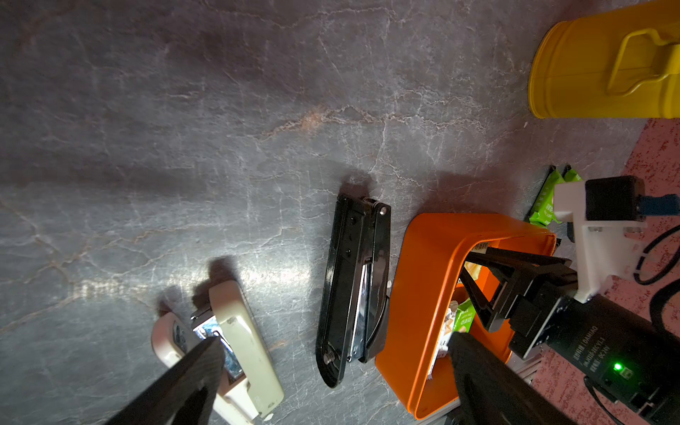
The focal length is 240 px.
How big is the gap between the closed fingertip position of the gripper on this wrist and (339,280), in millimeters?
97

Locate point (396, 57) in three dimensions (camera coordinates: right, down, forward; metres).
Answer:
(0.043, -0.105, 0.175)

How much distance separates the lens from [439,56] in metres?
0.193

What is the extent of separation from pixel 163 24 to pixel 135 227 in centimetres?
9.6

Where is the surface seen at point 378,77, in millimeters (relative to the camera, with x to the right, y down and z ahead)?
(30, -90, 172)

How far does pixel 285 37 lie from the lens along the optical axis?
0.137m

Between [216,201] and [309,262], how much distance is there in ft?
0.266

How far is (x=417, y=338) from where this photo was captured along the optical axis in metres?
0.218

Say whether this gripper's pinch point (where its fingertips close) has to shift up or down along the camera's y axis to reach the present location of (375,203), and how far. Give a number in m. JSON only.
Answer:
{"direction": "up", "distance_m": 0.056}

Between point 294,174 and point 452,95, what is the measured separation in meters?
0.158

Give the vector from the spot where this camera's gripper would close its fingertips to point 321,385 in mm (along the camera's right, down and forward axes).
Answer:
(-16, 113, 144)

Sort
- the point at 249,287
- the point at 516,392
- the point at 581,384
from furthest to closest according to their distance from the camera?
1. the point at 581,384
2. the point at 249,287
3. the point at 516,392

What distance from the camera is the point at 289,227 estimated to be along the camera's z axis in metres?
0.173

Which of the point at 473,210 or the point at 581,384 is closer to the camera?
the point at 473,210

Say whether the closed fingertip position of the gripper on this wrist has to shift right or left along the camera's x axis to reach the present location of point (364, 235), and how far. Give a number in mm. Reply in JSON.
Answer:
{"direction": "right", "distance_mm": 20}

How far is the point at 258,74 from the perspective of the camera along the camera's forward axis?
0.446 feet

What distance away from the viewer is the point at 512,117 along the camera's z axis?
26.5 cm

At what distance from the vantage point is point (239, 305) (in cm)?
14.3

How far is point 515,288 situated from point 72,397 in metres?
0.311

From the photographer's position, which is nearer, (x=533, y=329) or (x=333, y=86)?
(x=333, y=86)

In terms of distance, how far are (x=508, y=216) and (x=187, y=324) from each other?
37.9 cm

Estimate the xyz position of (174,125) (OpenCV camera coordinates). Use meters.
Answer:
(-0.085, -0.042, 0.124)

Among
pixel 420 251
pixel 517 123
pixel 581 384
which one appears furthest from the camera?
pixel 581 384

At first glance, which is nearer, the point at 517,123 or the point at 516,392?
the point at 516,392

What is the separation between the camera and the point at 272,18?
0.131m

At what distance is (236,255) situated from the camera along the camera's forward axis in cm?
16.0
